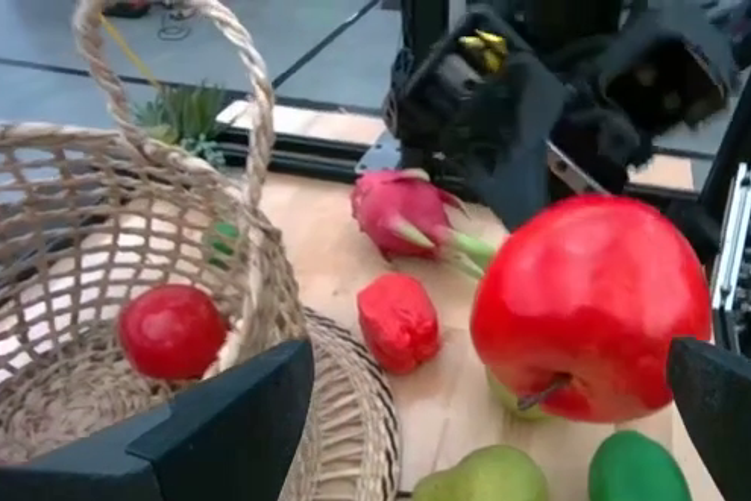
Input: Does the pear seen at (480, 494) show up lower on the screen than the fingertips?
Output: Yes.
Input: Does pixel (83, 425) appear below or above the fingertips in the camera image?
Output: Below.
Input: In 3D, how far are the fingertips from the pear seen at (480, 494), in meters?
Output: 0.231 meters.
